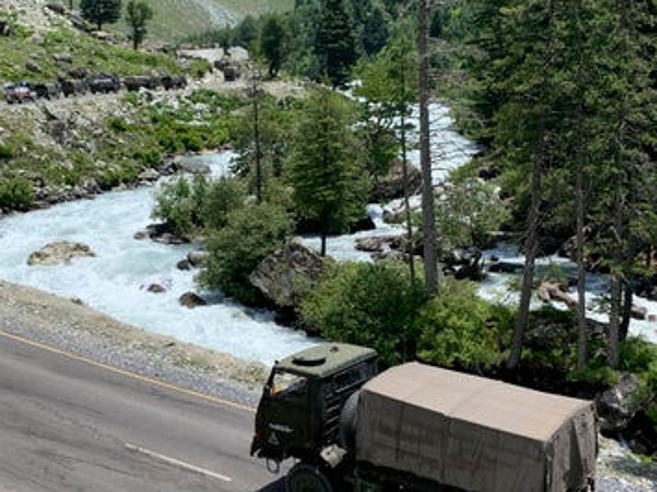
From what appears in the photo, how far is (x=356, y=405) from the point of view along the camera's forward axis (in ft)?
53.1

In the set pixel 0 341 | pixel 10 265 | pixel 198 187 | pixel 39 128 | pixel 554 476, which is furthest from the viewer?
pixel 39 128

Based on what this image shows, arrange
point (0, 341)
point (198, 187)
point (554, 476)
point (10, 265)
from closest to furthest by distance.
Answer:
point (554, 476)
point (0, 341)
point (10, 265)
point (198, 187)

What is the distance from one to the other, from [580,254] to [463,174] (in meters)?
15.8

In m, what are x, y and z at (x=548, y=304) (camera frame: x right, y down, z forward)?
(9.91, 2.61, 38.12)

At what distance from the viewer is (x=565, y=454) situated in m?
14.8

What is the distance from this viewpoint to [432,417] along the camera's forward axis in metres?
14.8

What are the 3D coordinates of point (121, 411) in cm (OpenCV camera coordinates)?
(-568, 452, 2185)

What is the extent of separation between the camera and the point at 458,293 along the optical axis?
34.6m

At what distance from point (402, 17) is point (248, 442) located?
54.8 ft

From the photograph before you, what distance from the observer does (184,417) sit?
21.8 meters

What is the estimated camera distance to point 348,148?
51.1m

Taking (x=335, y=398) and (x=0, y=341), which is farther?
(x=0, y=341)

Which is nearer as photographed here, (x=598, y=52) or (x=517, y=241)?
(x=598, y=52)

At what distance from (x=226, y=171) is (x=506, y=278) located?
110 ft

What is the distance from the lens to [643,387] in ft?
99.2

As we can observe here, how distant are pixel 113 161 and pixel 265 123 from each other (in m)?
18.3

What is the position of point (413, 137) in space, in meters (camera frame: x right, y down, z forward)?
(7.67, -9.97, 74.99)

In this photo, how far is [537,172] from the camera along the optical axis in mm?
30182

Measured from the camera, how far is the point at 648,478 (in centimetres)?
2452

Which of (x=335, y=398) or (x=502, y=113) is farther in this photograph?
(x=502, y=113)

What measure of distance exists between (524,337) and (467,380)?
1820 centimetres

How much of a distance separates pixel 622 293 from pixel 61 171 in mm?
48573
